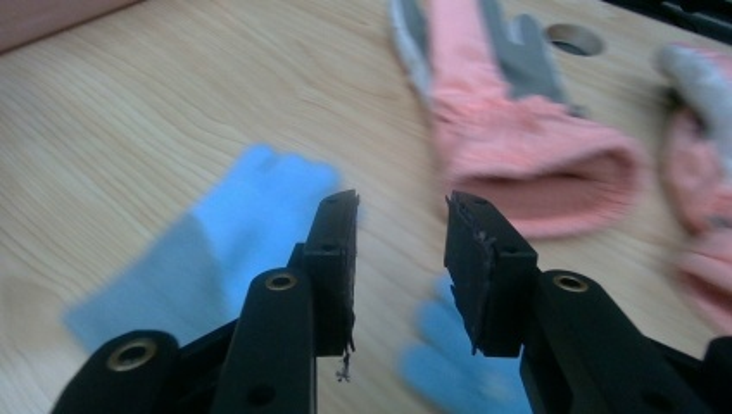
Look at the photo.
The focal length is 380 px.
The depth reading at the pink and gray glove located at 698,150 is 200 mm.
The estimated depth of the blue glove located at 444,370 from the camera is 154 mm.
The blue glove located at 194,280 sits 158 mm from the camera.
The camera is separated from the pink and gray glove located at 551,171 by 177 mm.
